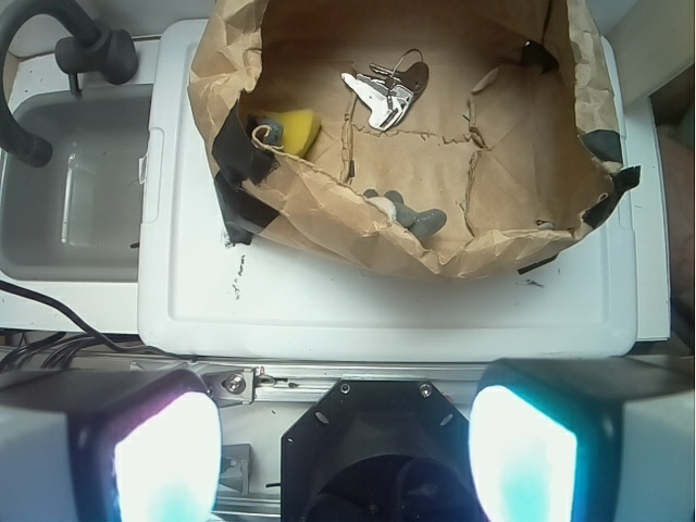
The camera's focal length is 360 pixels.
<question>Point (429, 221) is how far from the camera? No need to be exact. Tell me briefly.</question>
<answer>Point (429, 221) sits 0.25 m from the camera.</answer>
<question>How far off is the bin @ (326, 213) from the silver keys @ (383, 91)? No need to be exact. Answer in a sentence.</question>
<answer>The real-world distance between the silver keys @ (383, 91) and the bin @ (326, 213) is approximately 0.18 m.</answer>
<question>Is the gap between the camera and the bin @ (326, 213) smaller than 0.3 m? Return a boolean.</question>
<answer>True</answer>
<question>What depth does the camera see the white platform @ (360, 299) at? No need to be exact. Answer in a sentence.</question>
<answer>Along the camera's viewing axis, the white platform @ (360, 299) is 0.29 m out.</answer>
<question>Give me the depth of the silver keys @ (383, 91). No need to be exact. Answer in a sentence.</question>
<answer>The silver keys @ (383, 91) lie at roughly 0.30 m from the camera.</answer>
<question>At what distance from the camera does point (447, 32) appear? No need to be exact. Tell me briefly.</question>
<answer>The scene depth at point (447, 32) is 0.29 m.</answer>
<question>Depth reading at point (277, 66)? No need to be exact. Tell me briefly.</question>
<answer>The scene depth at point (277, 66) is 0.30 m.</answer>
